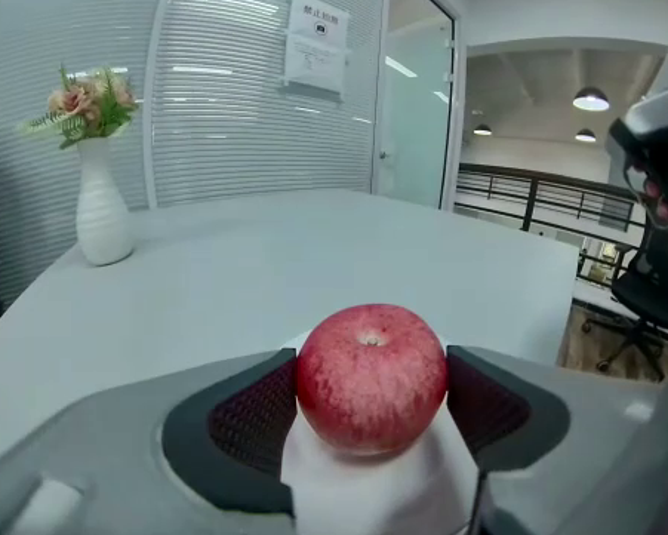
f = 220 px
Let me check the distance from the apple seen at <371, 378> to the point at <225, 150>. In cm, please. approximately 100.7 cm
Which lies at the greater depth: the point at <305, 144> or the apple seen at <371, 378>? the point at <305, 144>
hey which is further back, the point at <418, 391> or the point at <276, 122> the point at <276, 122>
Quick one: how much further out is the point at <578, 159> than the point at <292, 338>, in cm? approximately 270.8 cm
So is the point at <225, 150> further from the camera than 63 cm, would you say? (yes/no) yes
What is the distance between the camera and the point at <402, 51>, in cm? approximately 106.6 cm
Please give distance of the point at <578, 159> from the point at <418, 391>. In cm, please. approximately 672.8 cm
